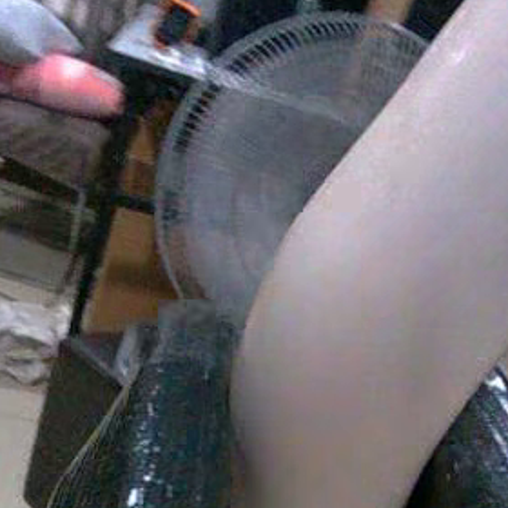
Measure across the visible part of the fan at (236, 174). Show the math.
True size ≈ 35.9 cm
Edge pixels: (169, 276), (344, 13)
Apparent size = √((344 - 169)² + (276 - 13)²) = 316 px
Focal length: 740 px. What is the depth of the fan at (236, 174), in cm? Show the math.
Depth = focal length · true size / apparent size = 740 · 35.9 / 316 = 84.1 cm
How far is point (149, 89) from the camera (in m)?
1.034
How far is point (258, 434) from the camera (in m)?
0.069
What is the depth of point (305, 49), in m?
0.823
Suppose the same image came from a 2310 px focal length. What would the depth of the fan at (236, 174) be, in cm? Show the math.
Depth = focal length · true size / apparent size = 2310 · 35.9 / 316 = 262.4 cm
